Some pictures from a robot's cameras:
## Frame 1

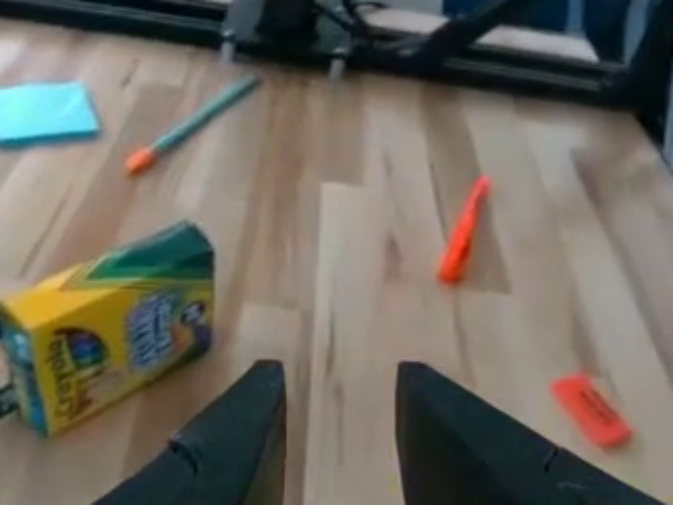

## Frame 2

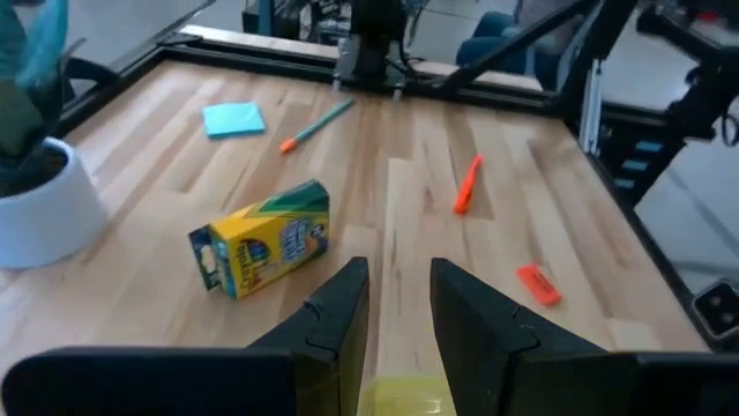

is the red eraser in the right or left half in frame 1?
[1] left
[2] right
2

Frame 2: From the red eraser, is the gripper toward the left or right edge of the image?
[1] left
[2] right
1

